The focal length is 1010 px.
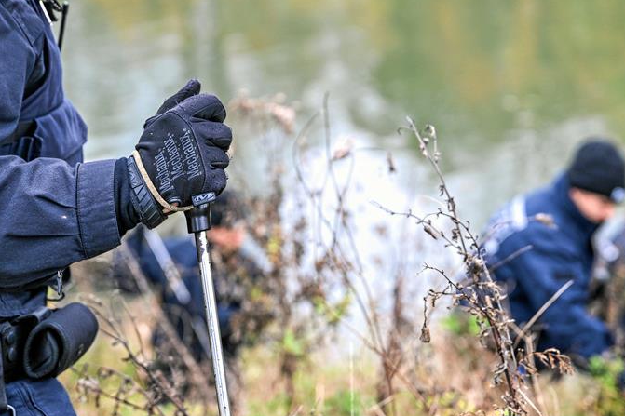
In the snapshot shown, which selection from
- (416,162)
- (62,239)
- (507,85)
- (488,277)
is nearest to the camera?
(62,239)

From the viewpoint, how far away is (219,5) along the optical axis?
1612 cm

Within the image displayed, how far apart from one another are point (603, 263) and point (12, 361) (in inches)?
186

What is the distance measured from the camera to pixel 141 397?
15.5ft

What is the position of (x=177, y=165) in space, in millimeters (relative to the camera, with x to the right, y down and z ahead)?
(-247, -79, 1858)

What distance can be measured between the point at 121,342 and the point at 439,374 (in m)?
1.91

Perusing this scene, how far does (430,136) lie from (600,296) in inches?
147

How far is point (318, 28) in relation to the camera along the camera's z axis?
15089 millimetres

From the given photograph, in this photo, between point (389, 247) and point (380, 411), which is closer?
point (380, 411)

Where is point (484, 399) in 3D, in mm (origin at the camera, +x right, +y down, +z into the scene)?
(537, 598, 3128)

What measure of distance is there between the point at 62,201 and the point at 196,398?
8.66 feet

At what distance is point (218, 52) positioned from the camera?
1355 cm

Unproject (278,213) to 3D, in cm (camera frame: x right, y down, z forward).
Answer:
(-15, 2, 442)

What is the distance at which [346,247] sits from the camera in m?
5.14

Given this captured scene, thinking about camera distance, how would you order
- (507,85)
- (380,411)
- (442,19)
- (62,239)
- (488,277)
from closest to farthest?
(62,239), (488,277), (380,411), (507,85), (442,19)

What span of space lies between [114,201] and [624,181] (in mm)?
3963

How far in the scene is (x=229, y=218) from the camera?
14.1ft

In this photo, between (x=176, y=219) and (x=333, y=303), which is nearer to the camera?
(x=333, y=303)

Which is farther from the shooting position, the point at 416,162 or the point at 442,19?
the point at 442,19

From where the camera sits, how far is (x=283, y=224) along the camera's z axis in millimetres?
4618

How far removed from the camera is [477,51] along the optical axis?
14.1 m

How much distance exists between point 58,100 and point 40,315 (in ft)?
1.51

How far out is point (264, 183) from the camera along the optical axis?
18.5 feet
